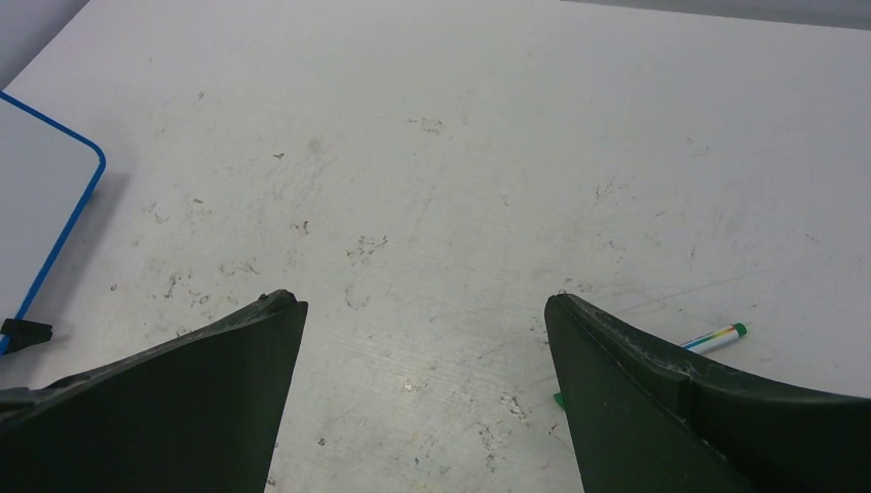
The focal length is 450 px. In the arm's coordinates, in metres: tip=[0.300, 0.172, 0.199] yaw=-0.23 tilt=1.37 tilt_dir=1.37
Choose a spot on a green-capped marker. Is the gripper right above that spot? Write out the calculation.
Green-capped marker: at (720, 335)
Where the gripper would land: (472, 398)
Offset right in the picture ≈ 0.175 m
Offset up in the picture ≈ 0.036 m
Picture right, in the arm's axes = (cos(yaw), sin(yaw)) = (cos(-0.23), sin(-0.23)) = (0.974, -0.228)
Picture up, in the arm's axes = (-sin(yaw), cos(yaw)) = (0.228, 0.974)
Move = offset right × picture right + offset up × picture up = 0.175 × (0.974, -0.228) + 0.036 × (0.228, 0.974) = (0.179, -0.005) m
Target = tip + move = (0.300, 0.172) + (0.179, -0.005) = (0.479, 0.167) m
Length of the move = √(0.179² + (-0.005)²) = 0.179 m
Lined up (within 0.02 m)? 0.179 ≥ 0.02, so no
